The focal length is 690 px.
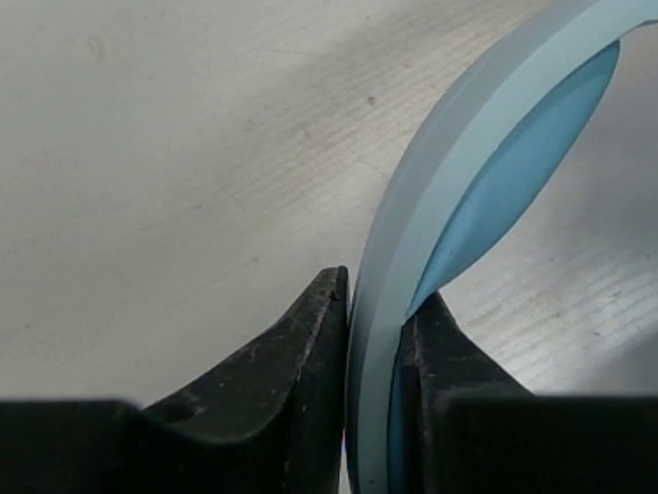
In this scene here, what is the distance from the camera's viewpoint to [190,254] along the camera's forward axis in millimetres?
228

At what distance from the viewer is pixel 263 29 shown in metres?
0.227

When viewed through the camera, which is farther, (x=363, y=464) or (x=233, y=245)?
(x=233, y=245)

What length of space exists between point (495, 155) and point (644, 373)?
0.159m

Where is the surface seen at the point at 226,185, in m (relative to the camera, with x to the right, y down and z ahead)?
(-0.033, -0.020, 0.228)

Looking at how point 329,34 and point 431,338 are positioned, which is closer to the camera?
point 431,338

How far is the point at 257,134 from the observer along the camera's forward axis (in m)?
0.228

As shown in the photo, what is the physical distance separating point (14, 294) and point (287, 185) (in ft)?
0.299

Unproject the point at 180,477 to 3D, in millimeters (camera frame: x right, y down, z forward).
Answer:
(-10, 15, 48)

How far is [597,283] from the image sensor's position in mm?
231

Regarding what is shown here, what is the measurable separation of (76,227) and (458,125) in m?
0.155

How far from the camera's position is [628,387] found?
232 millimetres

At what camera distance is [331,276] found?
0.481 feet

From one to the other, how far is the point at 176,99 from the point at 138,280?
0.059 metres

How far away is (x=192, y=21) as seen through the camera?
0.226 metres

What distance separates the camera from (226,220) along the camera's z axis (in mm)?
228
